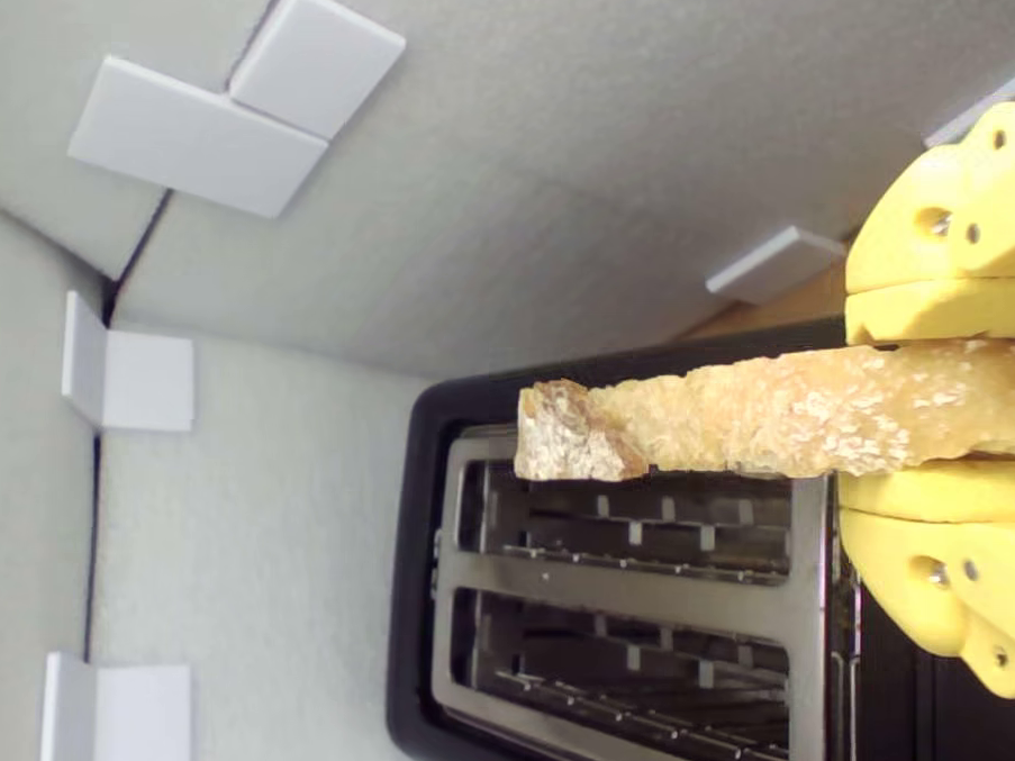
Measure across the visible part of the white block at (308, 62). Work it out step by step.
True size ≈ 6.5 cm
Edge pixels: (257, 36), (368, 94)
Size in pixels = √((368 − 257)² + (94 − 36)²) = 125 px
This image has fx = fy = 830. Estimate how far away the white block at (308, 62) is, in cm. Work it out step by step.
Depth = focal length × true size ÷ size in pixels = 830 × 6.5 ÷ 125 = 43.2 cm
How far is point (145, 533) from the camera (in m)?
0.549
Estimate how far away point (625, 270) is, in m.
0.628
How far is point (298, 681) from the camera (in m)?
0.560
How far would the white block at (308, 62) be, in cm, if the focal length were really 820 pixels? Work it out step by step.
Depth = focal length × true size ÷ size in pixels = 820 × 6.5 ÷ 125 = 42.6 cm
